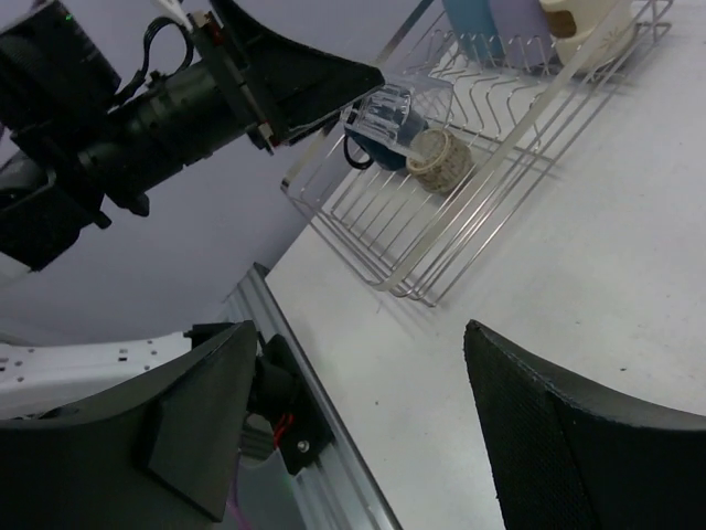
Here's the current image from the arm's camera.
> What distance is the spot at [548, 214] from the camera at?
0.438 m.
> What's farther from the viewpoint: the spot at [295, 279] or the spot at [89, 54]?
The spot at [295, 279].
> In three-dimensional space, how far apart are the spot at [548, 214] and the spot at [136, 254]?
0.601 m.
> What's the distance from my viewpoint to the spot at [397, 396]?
0.458 m.
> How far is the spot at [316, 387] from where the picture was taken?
0.538 m.
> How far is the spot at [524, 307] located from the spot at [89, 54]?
0.390 m.
